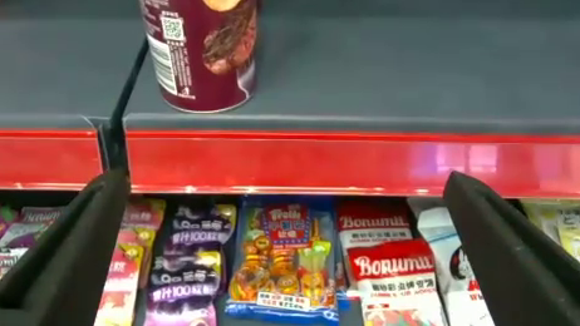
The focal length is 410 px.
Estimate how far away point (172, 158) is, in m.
0.26
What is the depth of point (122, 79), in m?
0.29
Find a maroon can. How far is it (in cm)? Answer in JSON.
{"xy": [198, 33], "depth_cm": 22.0}
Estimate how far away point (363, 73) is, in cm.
28.8
